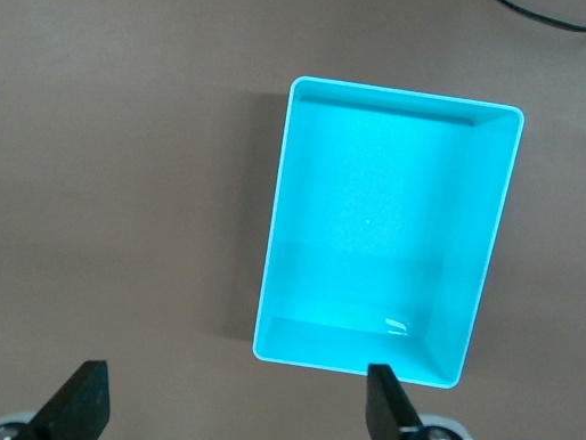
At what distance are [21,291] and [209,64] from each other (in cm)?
41.1

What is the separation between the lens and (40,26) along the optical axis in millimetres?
532

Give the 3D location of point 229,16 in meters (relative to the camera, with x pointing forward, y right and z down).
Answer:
(0.531, -0.078, -0.249)

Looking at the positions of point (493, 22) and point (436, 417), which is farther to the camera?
point (436, 417)

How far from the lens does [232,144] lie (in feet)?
1.841

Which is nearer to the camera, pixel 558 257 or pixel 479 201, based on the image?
pixel 479 201

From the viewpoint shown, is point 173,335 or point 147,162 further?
point 173,335

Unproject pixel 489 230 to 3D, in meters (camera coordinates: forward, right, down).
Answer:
(0.486, 0.212, 0.012)

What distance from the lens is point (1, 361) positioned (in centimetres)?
62.5

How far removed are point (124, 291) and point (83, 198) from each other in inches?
5.43

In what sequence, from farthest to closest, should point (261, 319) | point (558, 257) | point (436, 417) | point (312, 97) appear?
point (436, 417)
point (558, 257)
point (312, 97)
point (261, 319)

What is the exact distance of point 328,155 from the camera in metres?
0.564

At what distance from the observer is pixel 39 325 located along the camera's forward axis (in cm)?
61.2

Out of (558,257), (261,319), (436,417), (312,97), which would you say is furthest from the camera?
(436,417)

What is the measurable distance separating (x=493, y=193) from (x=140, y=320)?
48.1cm

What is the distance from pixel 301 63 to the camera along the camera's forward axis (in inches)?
21.33

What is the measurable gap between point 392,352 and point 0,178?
568mm

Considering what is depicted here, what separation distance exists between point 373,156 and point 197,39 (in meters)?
0.263

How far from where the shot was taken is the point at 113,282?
59.9 centimetres

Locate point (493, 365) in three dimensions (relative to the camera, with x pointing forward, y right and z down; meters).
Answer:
(0.620, 0.275, 0.200)

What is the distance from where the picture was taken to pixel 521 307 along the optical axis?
604mm

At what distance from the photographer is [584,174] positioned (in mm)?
569

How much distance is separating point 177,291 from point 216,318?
0.066 m
